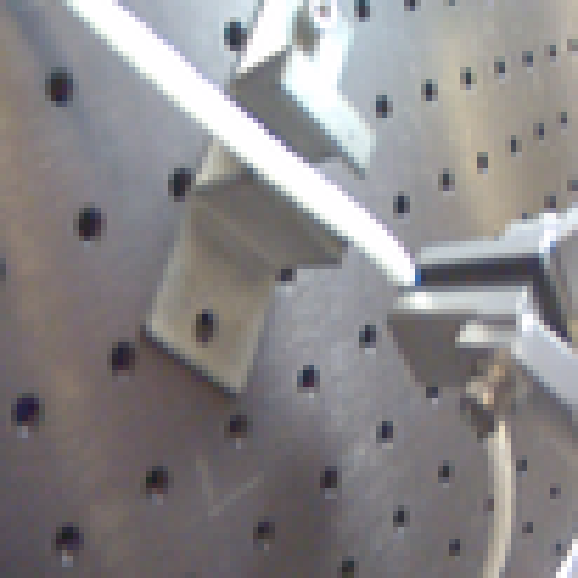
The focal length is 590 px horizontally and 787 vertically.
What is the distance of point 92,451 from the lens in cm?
12.6

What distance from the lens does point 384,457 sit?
0.593 feet

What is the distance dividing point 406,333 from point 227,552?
6.3 centimetres

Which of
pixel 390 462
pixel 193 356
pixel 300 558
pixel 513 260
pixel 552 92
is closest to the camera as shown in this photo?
pixel 513 260

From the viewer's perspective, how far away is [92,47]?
0.126m

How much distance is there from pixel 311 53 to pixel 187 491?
9.4cm

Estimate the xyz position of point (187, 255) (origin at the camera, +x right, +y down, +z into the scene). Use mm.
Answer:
(-24, -6, 137)

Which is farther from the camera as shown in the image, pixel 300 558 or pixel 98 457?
pixel 300 558

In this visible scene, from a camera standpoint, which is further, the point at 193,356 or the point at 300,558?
the point at 300,558

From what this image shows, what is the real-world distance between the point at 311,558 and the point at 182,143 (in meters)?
0.094

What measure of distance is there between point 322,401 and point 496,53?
0.435 feet

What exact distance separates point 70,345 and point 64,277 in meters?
0.011

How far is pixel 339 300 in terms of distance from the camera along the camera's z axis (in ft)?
0.556

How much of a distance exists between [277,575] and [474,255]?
8.5 cm

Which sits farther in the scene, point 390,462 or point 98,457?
point 390,462

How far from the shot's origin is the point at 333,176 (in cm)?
16.9

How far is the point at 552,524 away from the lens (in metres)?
0.251

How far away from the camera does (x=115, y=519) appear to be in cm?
12.9

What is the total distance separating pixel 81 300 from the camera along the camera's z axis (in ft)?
0.410

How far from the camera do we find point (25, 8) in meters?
0.116

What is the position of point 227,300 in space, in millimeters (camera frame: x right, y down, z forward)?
(-15, 2, 144)

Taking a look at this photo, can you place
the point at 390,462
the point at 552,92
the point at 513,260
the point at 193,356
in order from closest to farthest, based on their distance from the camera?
the point at 513,260 → the point at 193,356 → the point at 390,462 → the point at 552,92

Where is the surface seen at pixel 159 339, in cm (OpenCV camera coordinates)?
(-2.9, 0.9, 13.3)
